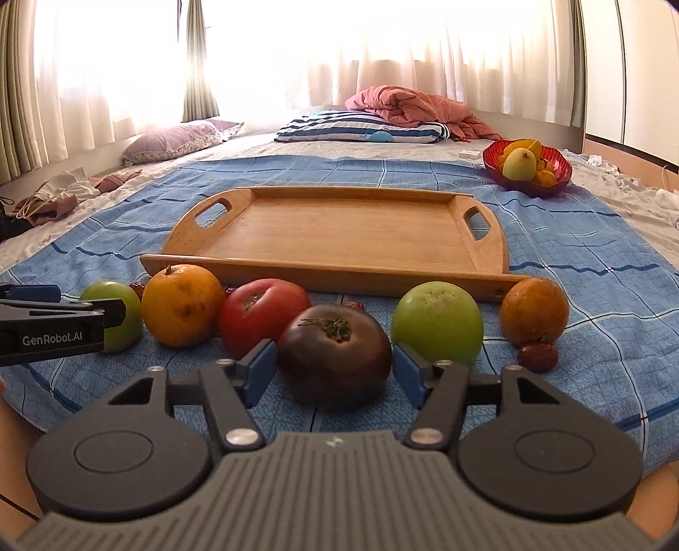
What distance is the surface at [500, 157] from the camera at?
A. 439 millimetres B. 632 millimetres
B
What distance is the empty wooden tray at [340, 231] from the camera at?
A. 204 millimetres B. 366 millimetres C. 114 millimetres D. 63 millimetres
B
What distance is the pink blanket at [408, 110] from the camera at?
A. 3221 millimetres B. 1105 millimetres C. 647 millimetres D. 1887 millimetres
B
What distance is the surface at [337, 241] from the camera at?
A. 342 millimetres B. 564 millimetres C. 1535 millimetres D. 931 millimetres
A
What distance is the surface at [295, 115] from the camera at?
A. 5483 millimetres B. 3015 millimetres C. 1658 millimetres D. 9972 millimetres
C
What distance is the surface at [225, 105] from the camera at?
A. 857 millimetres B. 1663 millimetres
B
